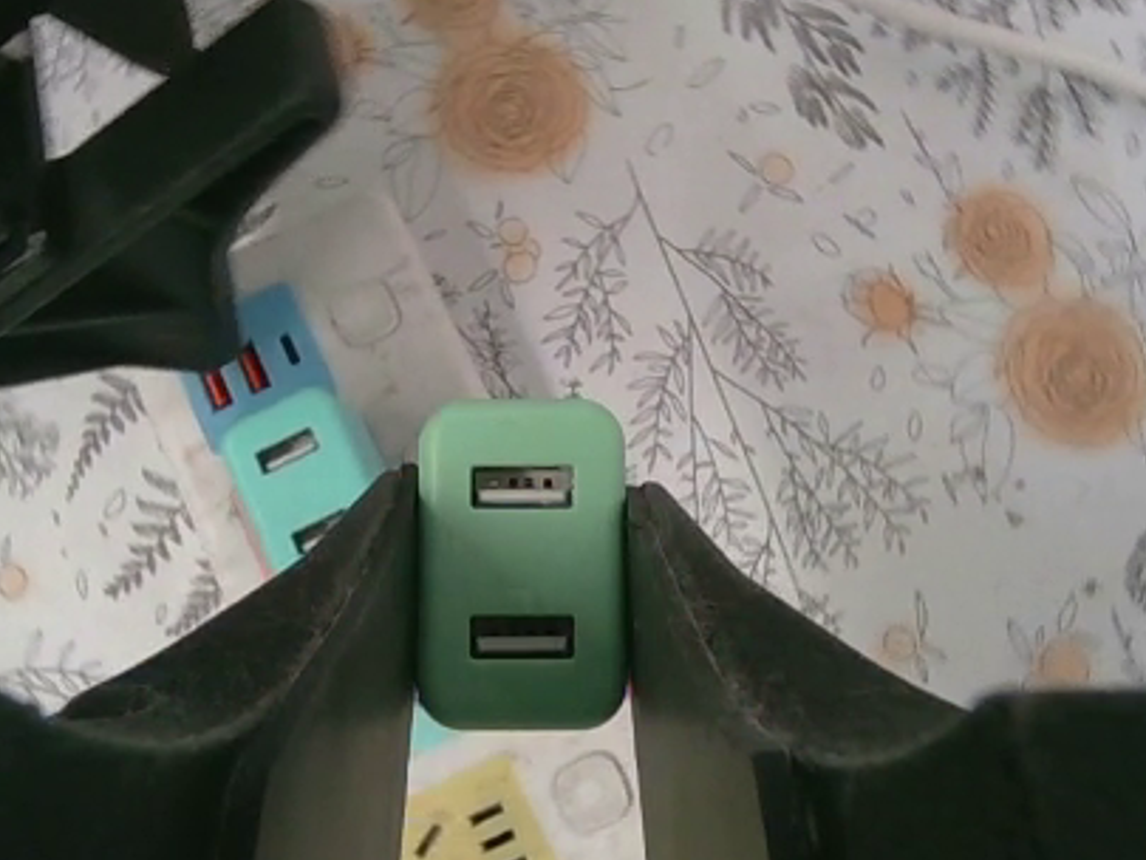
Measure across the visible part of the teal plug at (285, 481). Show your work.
Physical size ≈ 2.9 cm
Edges: (240, 504), (369, 440)
Apparent size = √((369 - 240)² + (504 - 440)²) = 144 px
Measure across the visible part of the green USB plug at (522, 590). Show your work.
Physical size ≈ 3.9 cm
Edges: (522, 400), (522, 728)
Apparent size = 728 - 400 = 328 px
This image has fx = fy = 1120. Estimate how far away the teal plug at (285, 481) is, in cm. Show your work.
Distance = focal length · physical size / apparent size = 1120 · 2.9 / 144 = 22.6 cm
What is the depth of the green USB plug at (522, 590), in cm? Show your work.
Distance = focal length · physical size / apparent size = 1120 · 3.9 / 328 = 13.3 cm
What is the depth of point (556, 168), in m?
0.317
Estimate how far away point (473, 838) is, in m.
0.250
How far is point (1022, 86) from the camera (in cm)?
31.9
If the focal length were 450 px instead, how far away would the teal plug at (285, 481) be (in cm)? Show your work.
Distance = focal length · physical size / apparent size = 450 · 2.9 / 144 = 9.1 cm
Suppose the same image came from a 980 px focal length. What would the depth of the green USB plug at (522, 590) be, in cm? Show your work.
Distance = focal length · physical size / apparent size = 980 · 3.9 / 328 = 11.7 cm
